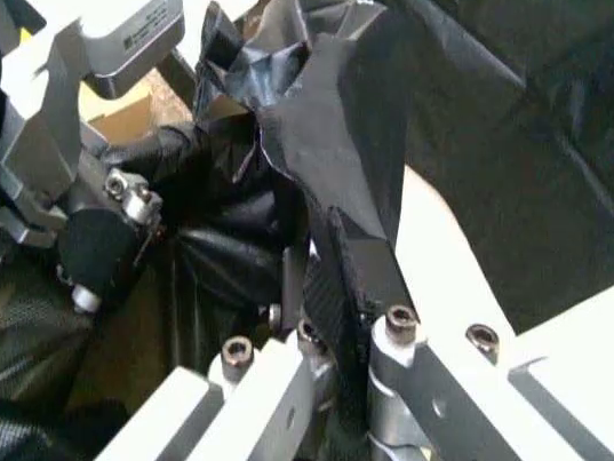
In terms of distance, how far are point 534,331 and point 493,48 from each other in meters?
0.224

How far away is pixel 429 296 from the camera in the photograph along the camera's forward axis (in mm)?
450

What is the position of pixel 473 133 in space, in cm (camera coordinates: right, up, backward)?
(15.1, 6.6, -34.2)

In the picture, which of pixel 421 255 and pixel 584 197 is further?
pixel 421 255

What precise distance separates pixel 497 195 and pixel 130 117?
1.450 ft

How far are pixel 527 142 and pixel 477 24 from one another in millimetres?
87

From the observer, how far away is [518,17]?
0.287 m

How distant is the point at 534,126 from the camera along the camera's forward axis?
12.47 inches

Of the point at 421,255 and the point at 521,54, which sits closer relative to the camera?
the point at 521,54

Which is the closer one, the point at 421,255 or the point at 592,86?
the point at 592,86

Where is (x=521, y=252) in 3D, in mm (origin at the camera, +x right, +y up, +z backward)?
(196, -15, -347)

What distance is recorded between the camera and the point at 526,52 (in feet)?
0.984

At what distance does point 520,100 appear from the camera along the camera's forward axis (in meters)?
0.318

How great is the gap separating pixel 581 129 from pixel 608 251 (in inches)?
3.02

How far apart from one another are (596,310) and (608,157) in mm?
127

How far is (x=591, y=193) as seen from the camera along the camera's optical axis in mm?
301

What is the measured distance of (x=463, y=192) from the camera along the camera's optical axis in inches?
14.67

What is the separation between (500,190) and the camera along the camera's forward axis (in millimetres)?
347

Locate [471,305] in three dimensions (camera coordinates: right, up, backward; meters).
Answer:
(0.184, -0.063, -0.423)

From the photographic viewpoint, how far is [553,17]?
0.275 m

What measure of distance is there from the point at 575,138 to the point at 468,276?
0.489 ft
